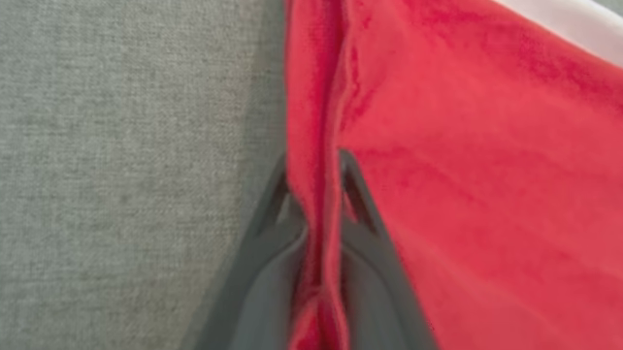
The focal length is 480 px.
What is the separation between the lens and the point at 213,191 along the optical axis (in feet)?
0.39

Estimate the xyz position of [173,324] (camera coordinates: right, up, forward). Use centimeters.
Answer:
(-3.0, -3.2, 10.4)

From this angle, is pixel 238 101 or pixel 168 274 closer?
pixel 168 274

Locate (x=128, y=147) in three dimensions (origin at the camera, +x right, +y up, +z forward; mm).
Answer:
(-45, 7, 116)

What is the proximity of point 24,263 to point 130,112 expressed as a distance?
43 mm

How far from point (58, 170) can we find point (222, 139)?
4.0 centimetres

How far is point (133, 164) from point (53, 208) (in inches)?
0.79

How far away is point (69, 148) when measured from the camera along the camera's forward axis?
0.11 metres

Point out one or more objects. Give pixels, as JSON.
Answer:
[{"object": "red shorts", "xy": [604, 210]}]

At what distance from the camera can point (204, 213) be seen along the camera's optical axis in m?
0.12

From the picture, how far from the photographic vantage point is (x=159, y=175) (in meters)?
0.12

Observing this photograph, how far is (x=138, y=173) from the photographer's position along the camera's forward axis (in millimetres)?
114

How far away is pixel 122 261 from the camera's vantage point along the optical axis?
0.11 metres

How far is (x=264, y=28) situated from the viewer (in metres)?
0.14

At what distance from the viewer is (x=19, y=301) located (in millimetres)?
97

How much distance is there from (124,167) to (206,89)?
0.101 ft

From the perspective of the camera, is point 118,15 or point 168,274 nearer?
point 168,274
